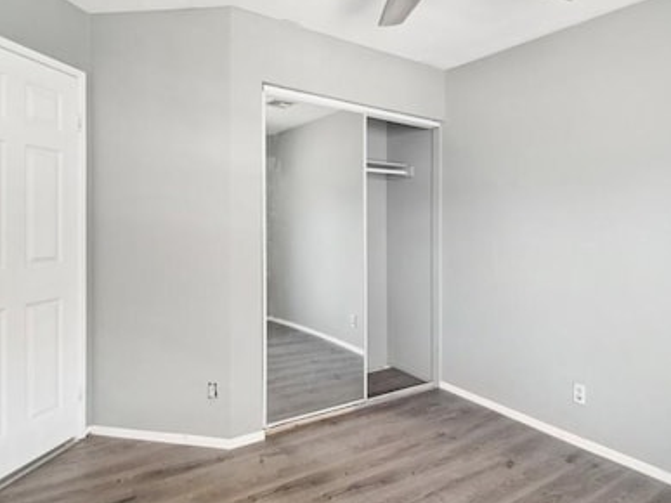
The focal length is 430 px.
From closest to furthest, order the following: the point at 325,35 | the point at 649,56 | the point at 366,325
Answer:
the point at 649,56, the point at 325,35, the point at 366,325

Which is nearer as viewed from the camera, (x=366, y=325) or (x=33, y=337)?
(x=33, y=337)

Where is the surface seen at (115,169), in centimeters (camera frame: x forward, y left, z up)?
(269, 134, 52)

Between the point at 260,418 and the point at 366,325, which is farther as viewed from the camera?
the point at 366,325

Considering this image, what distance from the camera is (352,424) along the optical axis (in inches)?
118

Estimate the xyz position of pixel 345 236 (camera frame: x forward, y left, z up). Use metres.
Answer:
(3.30, -0.10, 0.13)

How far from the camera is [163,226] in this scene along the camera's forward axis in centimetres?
267

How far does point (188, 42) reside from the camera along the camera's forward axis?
2.57 m

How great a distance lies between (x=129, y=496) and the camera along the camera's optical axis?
225cm

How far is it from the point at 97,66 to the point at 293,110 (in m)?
1.24

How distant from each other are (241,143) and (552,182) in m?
2.02

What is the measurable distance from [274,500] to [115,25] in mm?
2846

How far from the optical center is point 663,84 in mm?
2171

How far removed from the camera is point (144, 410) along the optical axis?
2.78m

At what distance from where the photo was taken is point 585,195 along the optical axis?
255 cm

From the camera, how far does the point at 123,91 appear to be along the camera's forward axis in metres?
2.66

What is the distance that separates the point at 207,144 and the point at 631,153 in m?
2.49

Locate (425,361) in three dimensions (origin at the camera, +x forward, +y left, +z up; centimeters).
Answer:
(370, -79, -92)

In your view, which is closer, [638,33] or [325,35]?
[638,33]

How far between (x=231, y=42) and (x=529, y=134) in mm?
2038

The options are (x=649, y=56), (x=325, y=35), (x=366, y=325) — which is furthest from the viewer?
(x=366, y=325)

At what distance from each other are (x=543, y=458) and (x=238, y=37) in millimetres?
3088

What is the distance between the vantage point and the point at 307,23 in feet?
8.80
